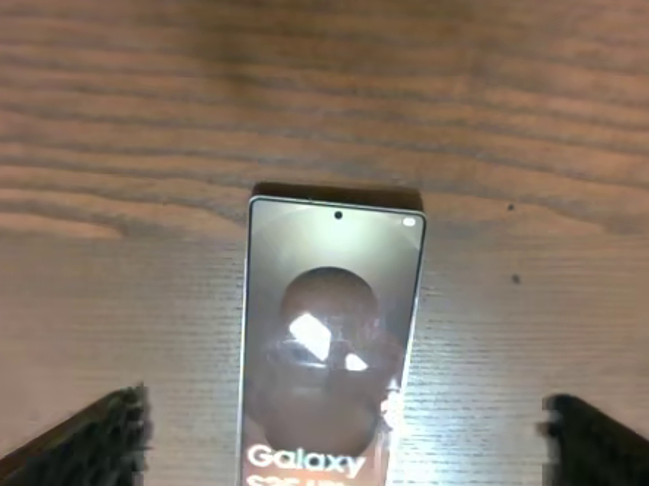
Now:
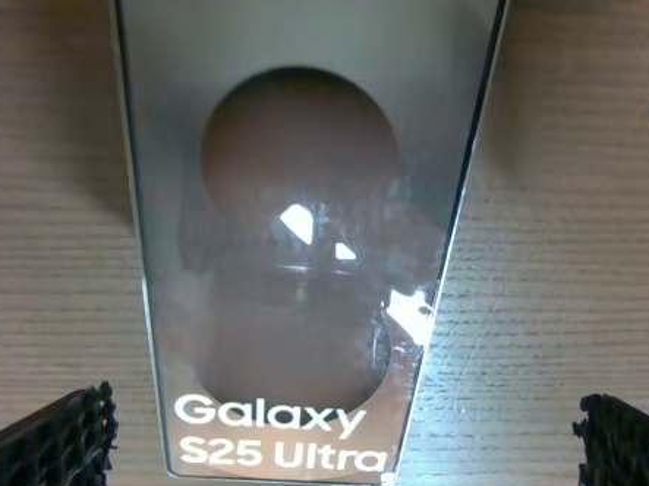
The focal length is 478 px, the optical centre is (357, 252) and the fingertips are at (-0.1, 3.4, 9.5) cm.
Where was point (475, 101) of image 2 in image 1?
[414, 282]
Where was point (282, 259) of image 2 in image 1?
[317, 361]
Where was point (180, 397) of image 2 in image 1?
[252, 447]
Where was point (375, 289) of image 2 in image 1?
[368, 378]
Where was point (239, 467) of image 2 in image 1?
out of view
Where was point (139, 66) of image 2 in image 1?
[257, 270]
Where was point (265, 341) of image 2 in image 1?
[307, 409]
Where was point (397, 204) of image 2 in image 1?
[378, 331]
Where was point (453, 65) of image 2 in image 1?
[402, 265]
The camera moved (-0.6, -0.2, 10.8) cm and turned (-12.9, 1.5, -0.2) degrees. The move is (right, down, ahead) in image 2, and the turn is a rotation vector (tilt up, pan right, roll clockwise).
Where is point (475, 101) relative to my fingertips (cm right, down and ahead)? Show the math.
Same point in image 1: (414, 282)
Lens distortion: small
With the camera's turn undone = (414, 282) rotated by (12.9, -1.5, 0.2) degrees = (402, 174)
Disparity in x = 402 - 475 = -73 px
Pixels from centre = 402 - 357 = 45 px
Depth = (focal length * move right - pixels from centre * move ahead) / disparity = (478 * (-0.6) - 45 * 10.8) / (-73) = (-286.8 - 486) / (-73) = -772.8 / (-73) = 10.6 cm
Right of the camera = (x - centre x) * depth / focal length = (475 - 357) * 10.6 / 478 = 2.6 cm
Down from the camera = (y - centre y) * depth / focal length = (101 - 252) * 10.6 / 478 = -3.3 cm
Offset = (right, down, depth) - fingertips = (2.6, -3.3, 10.6) - (-0.1, 3.4, 9.5) = (2.7, -6.7, 1.1) cm
Between the fingers? no
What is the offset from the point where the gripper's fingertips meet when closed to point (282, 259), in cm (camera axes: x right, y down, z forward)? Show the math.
Same point in image 1: (317, 361)
Lens distortion: small
With the camera's turn undone = (317, 361) rotated by (12.9, -1.5, 0.2) degrees = (305, 252)
Disparity in x = 305 - 282 = 23 px
Pixels from centre = 305 - 357 = -52 px
Depth = (focal length * move right - pixels from centre * move ahead) / disparity = (478 * (-0.6) - (-52) * 10.8) / 23 = (-286.8 - (-561.6)) / 23 = 274.8 / 23 = 11.9 cm
Right of the camera = (x - centre x) * depth / focal length = (282 - 357) * 11.9 / 478 = -1.9 cm
Down from the camera = (y - centre y) * depth / focal length = (259 - 252) * 11.9 / 478 = 0.2 cm
Offset = (right, down, depth) - fingertips = (-1.9, 0.2, 11.9) - (-0.1, 3.4, 9.5) = (-1.8, -3.2, 2.4) cm
Between the fingers? no
